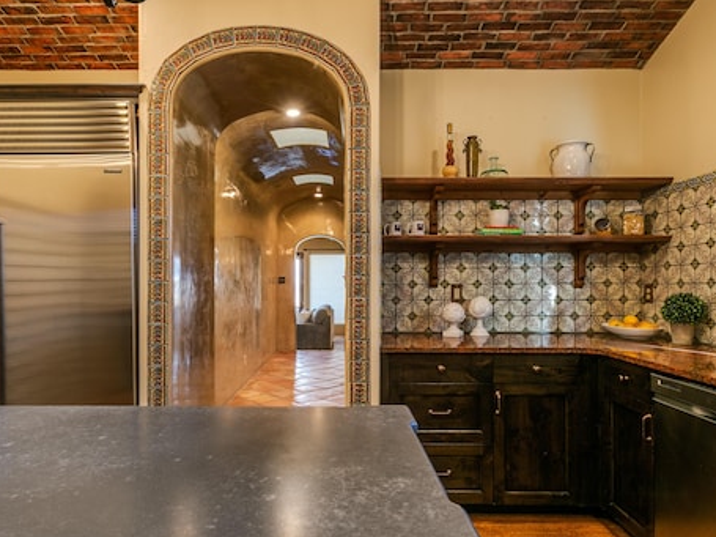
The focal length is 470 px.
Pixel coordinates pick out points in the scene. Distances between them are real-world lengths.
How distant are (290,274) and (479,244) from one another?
6.19 m

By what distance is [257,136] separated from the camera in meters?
4.63

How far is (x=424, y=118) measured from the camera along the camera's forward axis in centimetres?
329

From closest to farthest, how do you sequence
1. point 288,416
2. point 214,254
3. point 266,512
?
1. point 266,512
2. point 288,416
3. point 214,254

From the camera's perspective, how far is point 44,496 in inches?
27.9

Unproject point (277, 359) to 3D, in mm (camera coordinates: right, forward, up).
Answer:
(-1348, 7734, -1524)

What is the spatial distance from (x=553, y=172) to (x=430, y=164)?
2.61 ft

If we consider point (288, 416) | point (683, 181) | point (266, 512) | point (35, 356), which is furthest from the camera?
point (683, 181)

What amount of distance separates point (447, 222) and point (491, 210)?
0.31 m

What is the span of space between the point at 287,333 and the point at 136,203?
255 inches

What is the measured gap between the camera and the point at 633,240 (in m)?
2.93

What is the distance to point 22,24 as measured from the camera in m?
2.88

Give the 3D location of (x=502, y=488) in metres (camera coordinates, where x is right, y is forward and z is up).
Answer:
(0.78, 2.54, -1.19)

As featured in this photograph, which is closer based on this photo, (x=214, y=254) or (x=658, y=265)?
(x=658, y=265)

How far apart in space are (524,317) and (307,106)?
2.07 metres

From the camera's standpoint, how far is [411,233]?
3030 millimetres

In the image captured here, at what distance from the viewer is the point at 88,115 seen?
246 centimetres

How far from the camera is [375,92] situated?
2565 mm

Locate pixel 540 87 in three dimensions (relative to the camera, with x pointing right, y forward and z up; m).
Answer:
(1.24, 3.32, 1.23)

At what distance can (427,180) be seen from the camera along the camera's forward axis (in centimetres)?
290

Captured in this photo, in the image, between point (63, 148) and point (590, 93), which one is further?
point (590, 93)

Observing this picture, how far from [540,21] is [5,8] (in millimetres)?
3229

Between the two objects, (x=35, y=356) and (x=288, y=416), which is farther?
(x=35, y=356)
